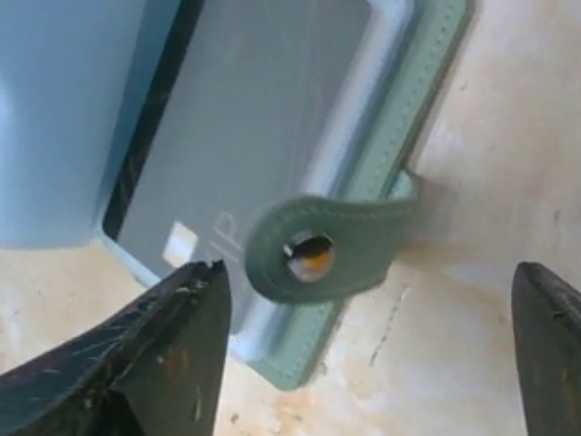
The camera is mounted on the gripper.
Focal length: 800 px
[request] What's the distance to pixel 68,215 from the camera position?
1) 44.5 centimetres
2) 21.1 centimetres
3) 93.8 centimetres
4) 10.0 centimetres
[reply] 2)
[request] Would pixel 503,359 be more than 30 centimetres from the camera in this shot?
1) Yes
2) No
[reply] 2)
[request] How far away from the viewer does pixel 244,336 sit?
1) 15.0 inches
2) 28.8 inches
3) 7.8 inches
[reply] 3)
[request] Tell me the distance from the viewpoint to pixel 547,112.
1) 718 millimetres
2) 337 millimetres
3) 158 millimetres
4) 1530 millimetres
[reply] 3)
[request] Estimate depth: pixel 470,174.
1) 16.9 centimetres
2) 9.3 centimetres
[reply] 1)
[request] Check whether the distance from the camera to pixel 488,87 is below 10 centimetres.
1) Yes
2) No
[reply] 2)
